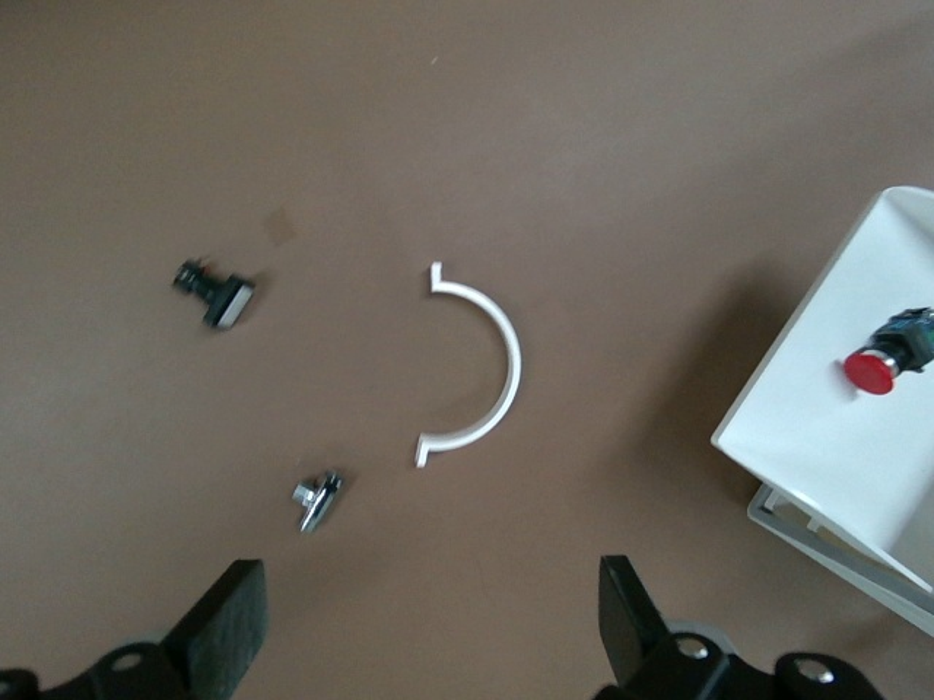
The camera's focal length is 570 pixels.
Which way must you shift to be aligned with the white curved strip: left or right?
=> left
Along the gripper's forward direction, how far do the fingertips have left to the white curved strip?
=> 380 millimeters
